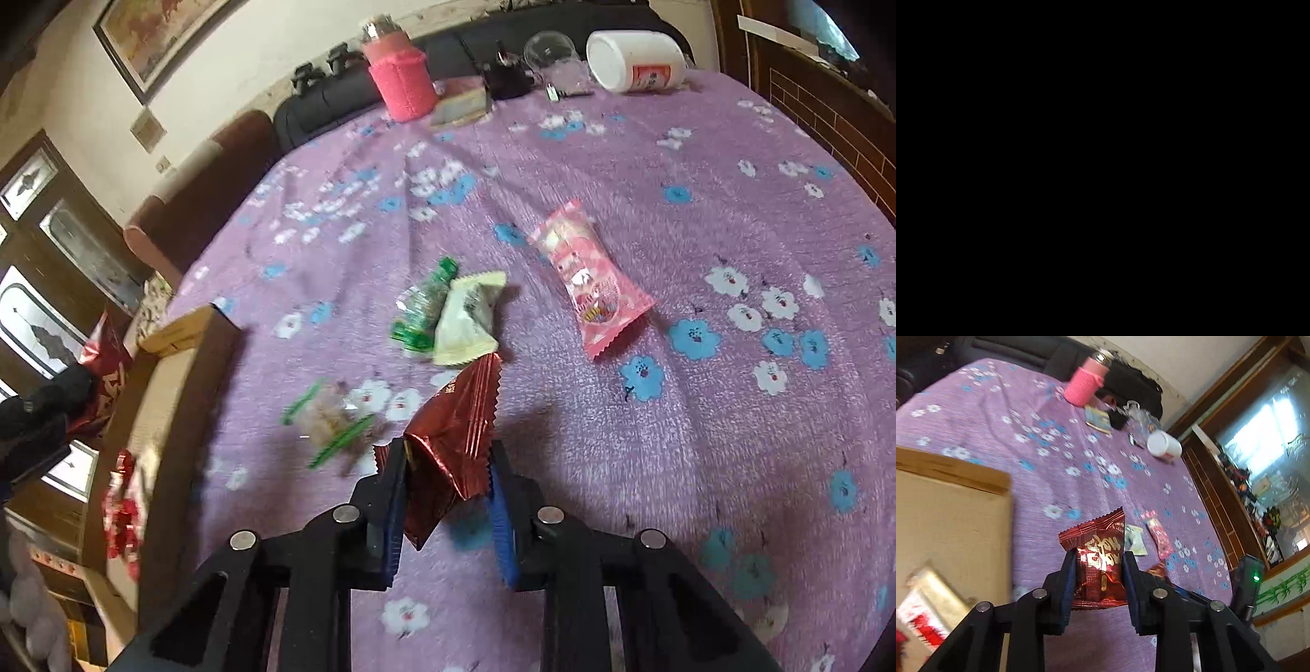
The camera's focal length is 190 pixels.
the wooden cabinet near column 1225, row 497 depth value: 1.017 meters.
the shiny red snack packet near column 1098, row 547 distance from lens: 0.118 meters.
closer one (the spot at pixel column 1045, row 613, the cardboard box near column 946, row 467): The spot at pixel column 1045, row 613.
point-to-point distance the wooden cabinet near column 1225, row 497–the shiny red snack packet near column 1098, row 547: 1.187 meters.
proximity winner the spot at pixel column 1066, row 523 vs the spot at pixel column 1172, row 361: The spot at pixel column 1066, row 523.
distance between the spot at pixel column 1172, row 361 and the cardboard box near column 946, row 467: 1.900 meters.
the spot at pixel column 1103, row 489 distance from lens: 0.343 meters.
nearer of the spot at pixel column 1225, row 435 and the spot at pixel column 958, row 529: The spot at pixel column 958, row 529.
